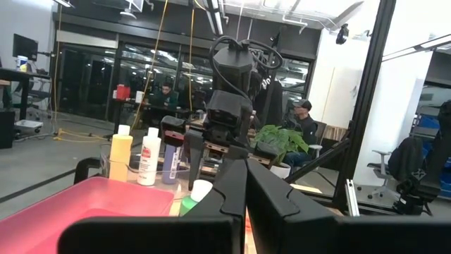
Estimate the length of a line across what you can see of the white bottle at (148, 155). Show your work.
Physical span: about 4.7 cm
Edges: (141, 155), (158, 157)
Span in pixels = sqrt((158 - 141)^2 + (157 - 155)^2) = 17 px
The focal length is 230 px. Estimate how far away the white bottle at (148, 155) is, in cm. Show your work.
Depth = focal length * physical span / span in pixels = 230 * 4.7 / 17 = 63.6 cm
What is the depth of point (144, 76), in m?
4.39
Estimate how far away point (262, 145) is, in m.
0.34
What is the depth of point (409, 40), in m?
3.09
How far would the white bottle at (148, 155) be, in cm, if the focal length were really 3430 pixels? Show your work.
Depth = focal length * physical span / span in pixels = 3430 * 4.7 / 17 = 948.3 cm
